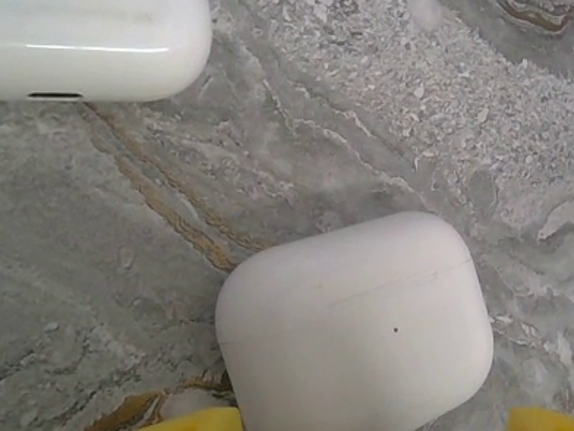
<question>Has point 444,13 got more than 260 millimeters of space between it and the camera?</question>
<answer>no</answer>
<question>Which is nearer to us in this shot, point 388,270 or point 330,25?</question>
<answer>point 388,270</answer>
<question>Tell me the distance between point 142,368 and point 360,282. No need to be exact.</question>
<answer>44 millimeters</answer>
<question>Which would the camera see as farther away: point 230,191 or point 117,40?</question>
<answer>point 230,191</answer>
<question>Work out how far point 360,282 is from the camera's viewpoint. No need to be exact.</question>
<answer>111 millimeters</answer>
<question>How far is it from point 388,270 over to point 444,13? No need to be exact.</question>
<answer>92 millimeters</answer>
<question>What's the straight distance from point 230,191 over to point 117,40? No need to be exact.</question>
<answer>38 millimeters</answer>
